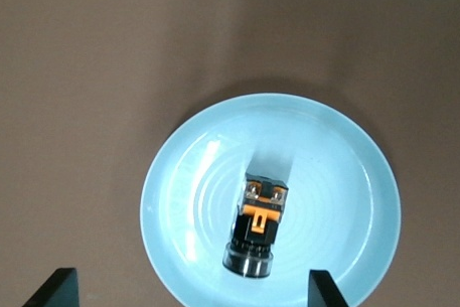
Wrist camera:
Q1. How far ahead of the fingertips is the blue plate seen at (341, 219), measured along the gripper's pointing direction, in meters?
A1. 0.121 m

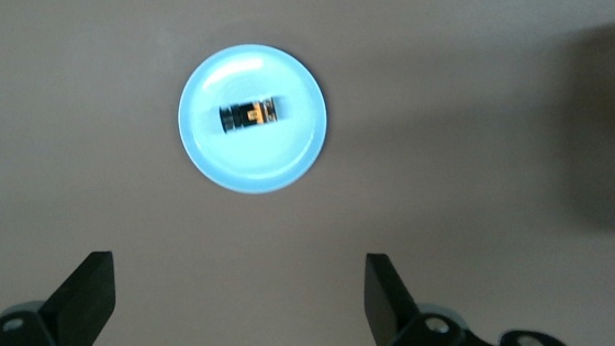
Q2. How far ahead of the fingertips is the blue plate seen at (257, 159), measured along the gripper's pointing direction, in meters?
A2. 0.382 m

